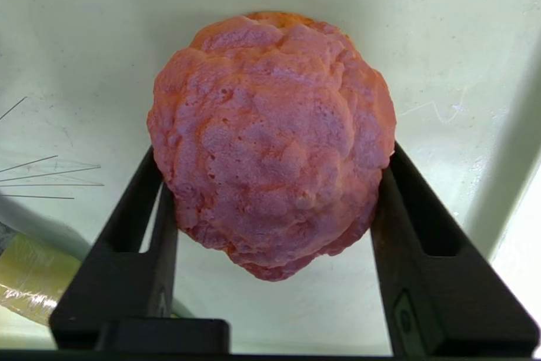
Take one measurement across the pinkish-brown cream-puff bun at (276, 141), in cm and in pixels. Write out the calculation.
Physical size ≈ 6.4 cm
Opposite edges: (164, 180), (391, 102)
Size in the image = √((391 - 164)² + (180 - 102)²) = 240 px
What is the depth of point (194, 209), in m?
0.101
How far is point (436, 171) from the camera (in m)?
0.141
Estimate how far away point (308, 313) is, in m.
0.184
